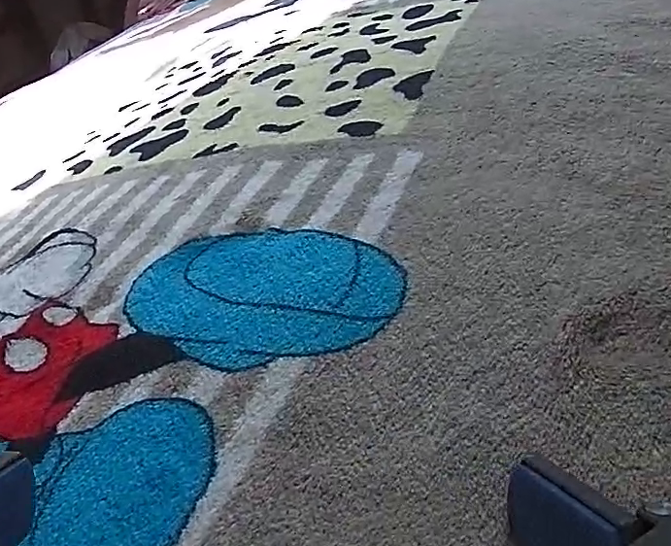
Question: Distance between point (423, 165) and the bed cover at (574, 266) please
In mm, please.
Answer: 102 millimeters.

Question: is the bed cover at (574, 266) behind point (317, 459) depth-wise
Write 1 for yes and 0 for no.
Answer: 1

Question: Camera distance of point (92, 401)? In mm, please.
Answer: 217 millimeters.

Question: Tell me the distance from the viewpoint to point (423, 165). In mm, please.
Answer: 289 millimeters.

